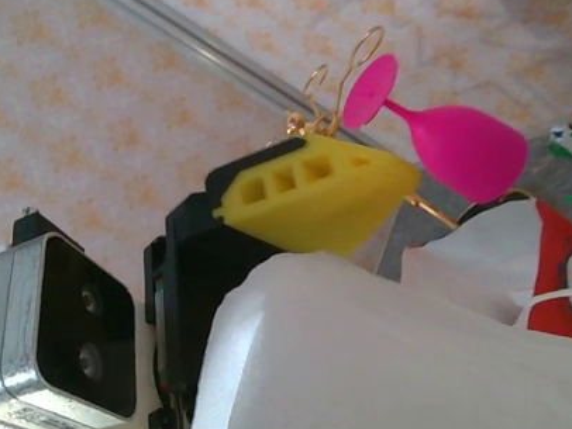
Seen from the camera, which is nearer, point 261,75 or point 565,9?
point 565,9

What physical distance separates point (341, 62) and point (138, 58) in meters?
0.312

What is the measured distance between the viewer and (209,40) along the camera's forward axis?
891 mm

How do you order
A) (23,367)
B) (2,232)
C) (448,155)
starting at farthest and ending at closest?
(2,232) > (448,155) > (23,367)

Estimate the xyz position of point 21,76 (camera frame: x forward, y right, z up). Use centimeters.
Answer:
(78.0, -38.0, 19.8)

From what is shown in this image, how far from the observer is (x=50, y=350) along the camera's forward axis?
121mm

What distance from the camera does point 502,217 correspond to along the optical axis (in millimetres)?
374

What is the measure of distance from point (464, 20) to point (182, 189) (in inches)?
18.19

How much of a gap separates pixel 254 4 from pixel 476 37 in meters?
0.299

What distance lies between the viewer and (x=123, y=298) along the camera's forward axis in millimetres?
165

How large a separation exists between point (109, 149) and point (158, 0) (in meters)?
0.241

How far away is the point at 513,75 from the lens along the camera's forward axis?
723 millimetres

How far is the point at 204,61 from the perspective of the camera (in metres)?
0.903

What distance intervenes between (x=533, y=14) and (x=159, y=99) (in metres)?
0.526

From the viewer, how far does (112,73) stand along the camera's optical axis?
2.755ft

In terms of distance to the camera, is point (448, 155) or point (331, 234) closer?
point (331, 234)

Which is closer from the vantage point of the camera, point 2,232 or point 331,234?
point 331,234

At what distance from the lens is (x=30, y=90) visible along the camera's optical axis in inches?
30.85

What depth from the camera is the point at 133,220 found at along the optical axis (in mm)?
834

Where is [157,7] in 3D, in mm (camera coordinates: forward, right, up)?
(857, -199, 316)

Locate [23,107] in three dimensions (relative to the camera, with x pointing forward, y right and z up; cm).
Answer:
(77.7, -37.8, 15.4)

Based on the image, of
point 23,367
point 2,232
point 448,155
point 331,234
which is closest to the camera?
point 23,367

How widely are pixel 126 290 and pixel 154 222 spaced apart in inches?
27.50
